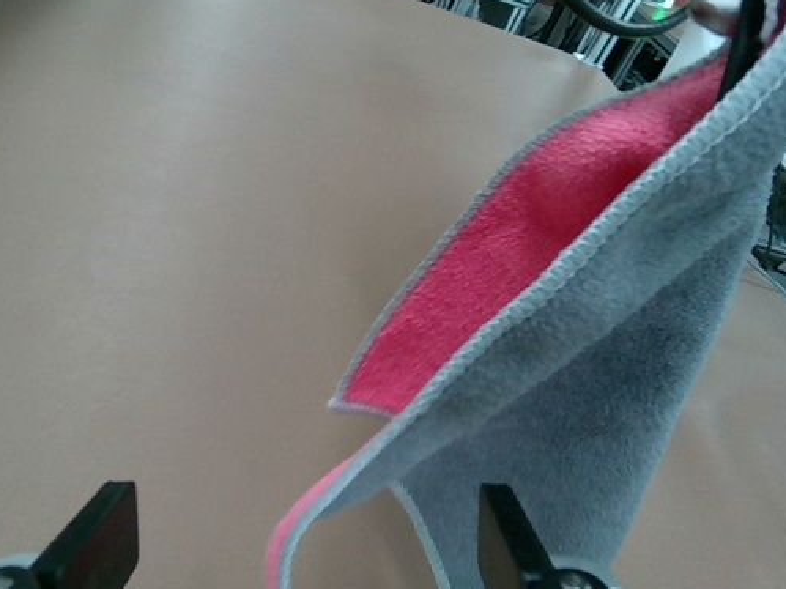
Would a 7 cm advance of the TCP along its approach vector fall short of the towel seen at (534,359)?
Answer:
no
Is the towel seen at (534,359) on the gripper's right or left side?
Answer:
right
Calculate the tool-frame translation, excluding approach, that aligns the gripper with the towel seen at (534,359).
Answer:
7.0 cm right and 3.0 cm up
